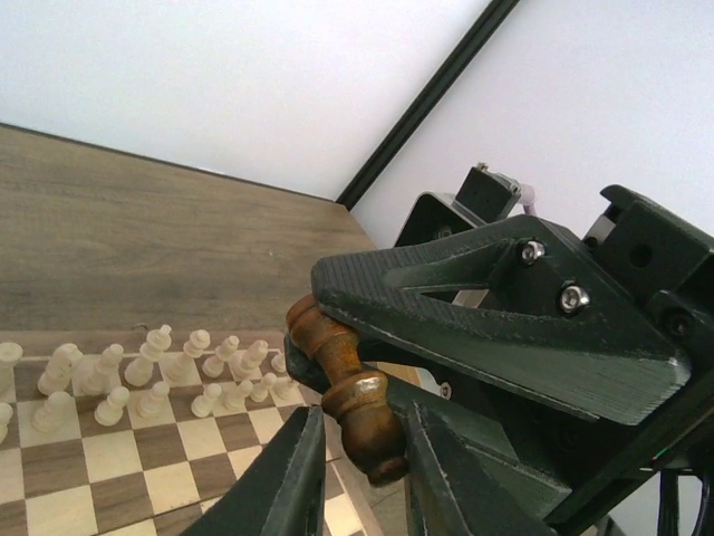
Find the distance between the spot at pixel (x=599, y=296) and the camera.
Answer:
0.106 meters.
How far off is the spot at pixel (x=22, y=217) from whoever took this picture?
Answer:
0.391 meters.
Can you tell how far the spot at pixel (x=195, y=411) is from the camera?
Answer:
0.327 meters.
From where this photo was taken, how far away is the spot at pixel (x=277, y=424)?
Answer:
0.371 meters.
